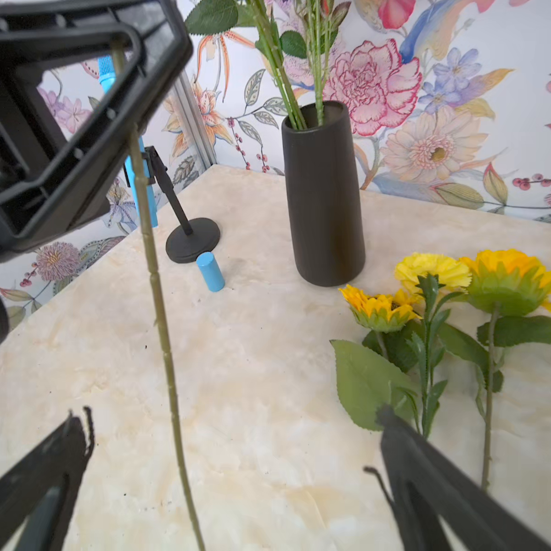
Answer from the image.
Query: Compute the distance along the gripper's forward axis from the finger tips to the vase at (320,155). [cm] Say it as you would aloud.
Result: twenty-seven centimetres
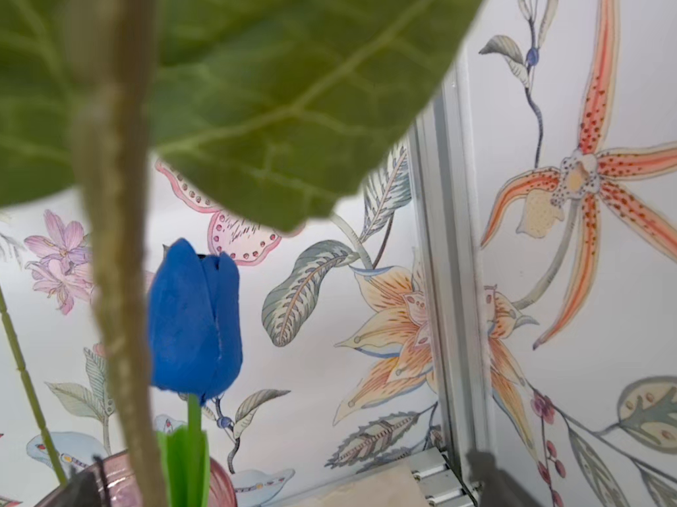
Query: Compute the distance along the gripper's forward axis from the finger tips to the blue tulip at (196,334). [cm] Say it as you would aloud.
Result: four centimetres
